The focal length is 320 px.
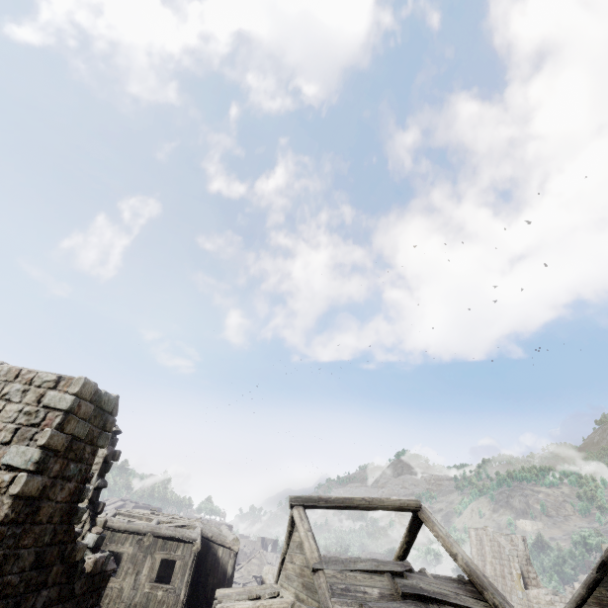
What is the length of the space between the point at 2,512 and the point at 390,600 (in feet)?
28.5

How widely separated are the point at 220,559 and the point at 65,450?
563 inches

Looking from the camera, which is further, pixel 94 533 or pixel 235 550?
pixel 235 550

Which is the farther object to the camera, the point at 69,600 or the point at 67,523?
the point at 69,600

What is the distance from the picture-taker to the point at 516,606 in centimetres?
2698

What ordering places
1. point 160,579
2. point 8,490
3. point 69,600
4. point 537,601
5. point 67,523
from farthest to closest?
point 537,601 → point 160,579 → point 69,600 → point 67,523 → point 8,490

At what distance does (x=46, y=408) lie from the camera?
23.1 feet

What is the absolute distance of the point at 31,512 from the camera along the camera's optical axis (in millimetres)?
6519

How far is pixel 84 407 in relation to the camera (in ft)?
24.7

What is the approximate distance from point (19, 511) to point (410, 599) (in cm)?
907

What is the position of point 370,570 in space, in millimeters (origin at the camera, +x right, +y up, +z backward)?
(1813, -7289, -8558)

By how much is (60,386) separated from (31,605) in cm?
472

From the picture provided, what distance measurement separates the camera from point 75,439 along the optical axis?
7.47m

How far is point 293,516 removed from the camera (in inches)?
451

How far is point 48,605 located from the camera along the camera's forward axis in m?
7.44

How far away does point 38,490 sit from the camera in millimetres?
6529

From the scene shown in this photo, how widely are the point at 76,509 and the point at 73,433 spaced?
88.0 inches

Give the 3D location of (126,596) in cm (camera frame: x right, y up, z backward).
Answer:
(-762, -1258, -1353)

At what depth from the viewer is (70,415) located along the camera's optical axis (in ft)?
23.4

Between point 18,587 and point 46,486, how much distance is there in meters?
1.93

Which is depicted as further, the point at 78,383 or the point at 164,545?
the point at 164,545

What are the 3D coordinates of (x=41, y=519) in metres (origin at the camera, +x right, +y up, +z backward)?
(-5.65, -4.65, -6.80)

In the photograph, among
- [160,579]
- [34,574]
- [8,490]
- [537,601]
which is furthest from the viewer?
[537,601]
